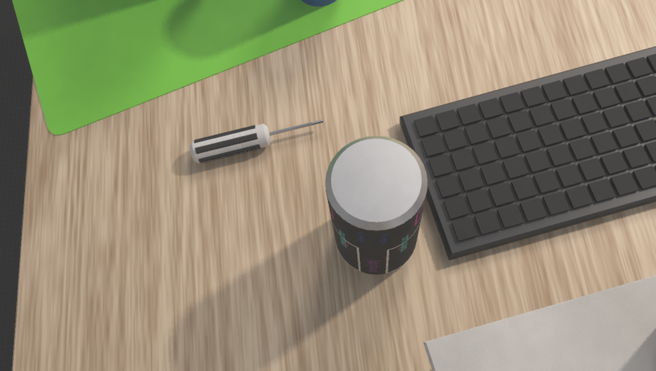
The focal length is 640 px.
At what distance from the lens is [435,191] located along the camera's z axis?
1.702ft

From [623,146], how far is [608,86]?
58 mm

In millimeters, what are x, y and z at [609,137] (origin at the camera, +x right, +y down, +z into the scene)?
(230, -39, 523)

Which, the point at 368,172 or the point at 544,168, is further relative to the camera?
the point at 544,168

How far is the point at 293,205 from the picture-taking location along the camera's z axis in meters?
0.538

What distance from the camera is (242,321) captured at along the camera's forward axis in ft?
1.653

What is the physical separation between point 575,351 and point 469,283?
130mm

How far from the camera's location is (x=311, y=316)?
0.502 meters

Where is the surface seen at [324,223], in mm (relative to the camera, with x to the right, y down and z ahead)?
(-3, 32, 530)

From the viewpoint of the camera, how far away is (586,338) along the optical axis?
0.383 meters

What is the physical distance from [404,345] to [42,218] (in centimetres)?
32.4

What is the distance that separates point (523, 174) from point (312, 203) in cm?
17.3

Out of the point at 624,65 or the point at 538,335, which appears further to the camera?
the point at 624,65

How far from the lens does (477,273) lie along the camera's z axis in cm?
50.5

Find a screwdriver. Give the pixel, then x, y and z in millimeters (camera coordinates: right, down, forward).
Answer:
(236,141), at (-78, -37, 541)

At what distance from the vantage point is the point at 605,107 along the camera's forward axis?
1.757 ft

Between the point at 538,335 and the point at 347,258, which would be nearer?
the point at 538,335

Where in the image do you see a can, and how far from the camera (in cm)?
(376, 202), 40.4 cm

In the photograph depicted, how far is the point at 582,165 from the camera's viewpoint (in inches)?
20.28
